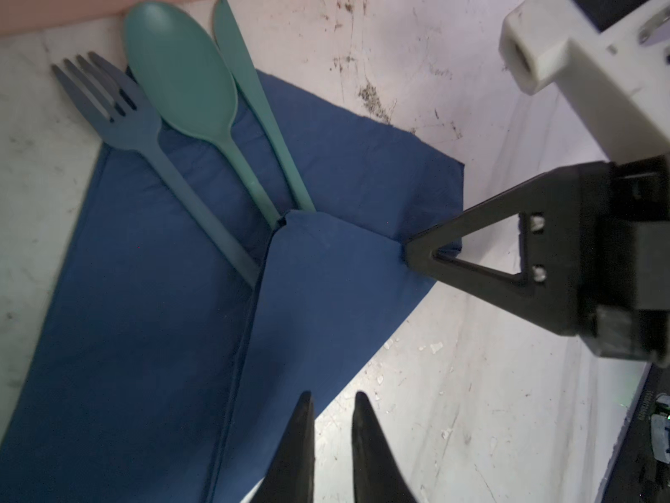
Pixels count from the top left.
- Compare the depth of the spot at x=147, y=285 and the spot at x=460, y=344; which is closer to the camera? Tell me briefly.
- The spot at x=147, y=285, it seems.
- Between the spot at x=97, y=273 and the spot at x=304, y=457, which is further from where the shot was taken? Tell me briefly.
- My answer is the spot at x=97, y=273.
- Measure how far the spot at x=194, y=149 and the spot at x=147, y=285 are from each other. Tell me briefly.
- About 6.0 cm.
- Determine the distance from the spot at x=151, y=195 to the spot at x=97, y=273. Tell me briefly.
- It's about 3.6 cm.
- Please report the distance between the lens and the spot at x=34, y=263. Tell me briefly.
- 10.6 cm, roughly.
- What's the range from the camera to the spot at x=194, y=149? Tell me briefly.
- 13.0 cm.
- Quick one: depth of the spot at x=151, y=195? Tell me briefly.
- I'd estimate 12.2 cm.
